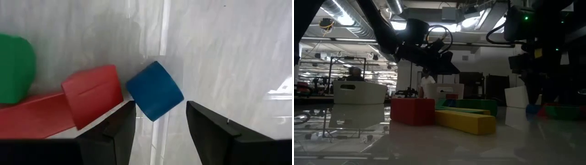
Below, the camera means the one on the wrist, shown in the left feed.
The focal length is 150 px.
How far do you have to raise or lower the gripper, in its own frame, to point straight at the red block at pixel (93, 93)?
Up: 1.4 cm
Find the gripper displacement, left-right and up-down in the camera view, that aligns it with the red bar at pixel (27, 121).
Left: 8.7 cm, down: 0.2 cm
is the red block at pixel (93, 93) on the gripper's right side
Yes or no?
No
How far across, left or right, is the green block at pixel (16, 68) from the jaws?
Left: 8.3 cm
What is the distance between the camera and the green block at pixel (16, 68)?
8.3 cm
